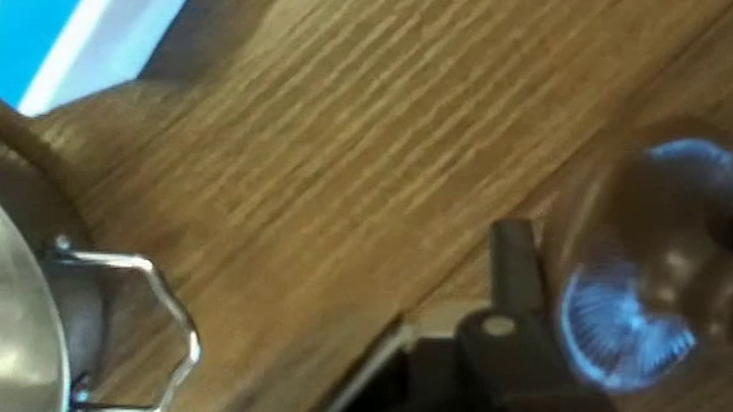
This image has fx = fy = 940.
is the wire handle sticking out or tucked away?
It's sticking out from the side.
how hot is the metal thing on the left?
Can't tell its temperature from a photo.
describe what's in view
A wood-grain surface with part of a silver metal container with a wire handle on the left, a shiny brown object with bluish reflections on the right, dark gripper parts at the bottom and something blue and white in the top left corner.
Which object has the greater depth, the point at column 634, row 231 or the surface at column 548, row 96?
the surface at column 548, row 96
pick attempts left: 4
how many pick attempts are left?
4 attempts
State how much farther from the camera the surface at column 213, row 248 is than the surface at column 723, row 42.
1.5 inches
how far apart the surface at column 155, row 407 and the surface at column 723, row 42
6.2 inches
